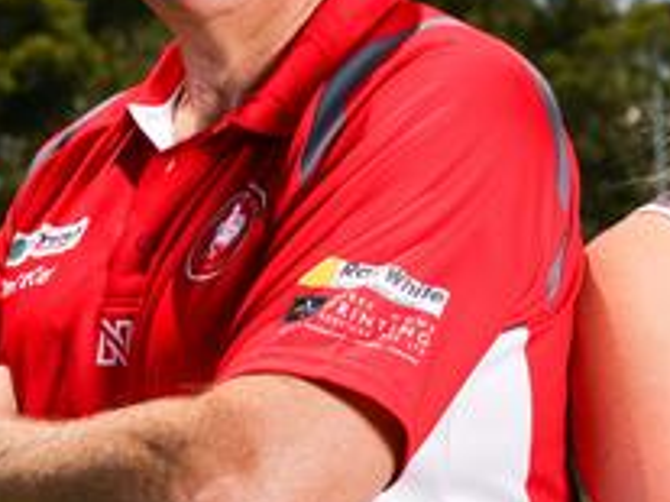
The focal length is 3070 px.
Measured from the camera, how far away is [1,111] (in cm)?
6020

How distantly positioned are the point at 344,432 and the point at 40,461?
1.29 ft

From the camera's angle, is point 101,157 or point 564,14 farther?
point 564,14

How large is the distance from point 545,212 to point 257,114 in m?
0.40

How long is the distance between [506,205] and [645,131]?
11.6ft

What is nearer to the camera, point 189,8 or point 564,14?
point 189,8

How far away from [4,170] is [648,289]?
59.4m

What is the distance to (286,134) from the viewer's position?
3801 millimetres

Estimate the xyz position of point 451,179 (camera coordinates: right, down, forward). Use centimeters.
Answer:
(14, -8, 361)

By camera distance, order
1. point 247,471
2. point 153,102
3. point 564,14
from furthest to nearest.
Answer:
point 564,14
point 153,102
point 247,471

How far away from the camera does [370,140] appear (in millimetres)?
3664

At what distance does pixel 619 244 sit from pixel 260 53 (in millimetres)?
524

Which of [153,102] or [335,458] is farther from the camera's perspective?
[153,102]

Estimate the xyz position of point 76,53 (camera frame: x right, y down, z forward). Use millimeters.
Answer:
(-5003, -3824, 59738)

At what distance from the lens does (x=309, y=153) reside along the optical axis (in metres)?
3.71

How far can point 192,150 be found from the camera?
12.9 ft

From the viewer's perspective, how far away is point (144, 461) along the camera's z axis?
137 inches

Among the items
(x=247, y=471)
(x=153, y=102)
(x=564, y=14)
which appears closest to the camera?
(x=247, y=471)

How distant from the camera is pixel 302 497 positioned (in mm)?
3404

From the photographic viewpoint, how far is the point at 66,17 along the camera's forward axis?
6046cm

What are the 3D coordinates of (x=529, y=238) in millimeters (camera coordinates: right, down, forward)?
(230, -15, 3630)

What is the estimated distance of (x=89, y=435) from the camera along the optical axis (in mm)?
3588

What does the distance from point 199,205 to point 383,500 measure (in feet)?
1.72
